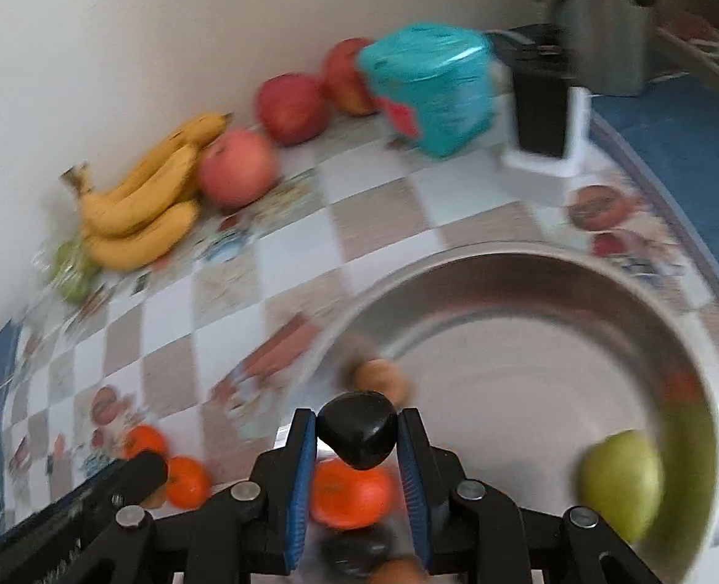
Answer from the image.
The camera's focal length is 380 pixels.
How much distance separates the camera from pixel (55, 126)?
12.7 inches

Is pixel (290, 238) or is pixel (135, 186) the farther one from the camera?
Pixel (135, 186)

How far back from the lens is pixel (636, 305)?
6.0 inches

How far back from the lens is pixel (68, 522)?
2.8 inches

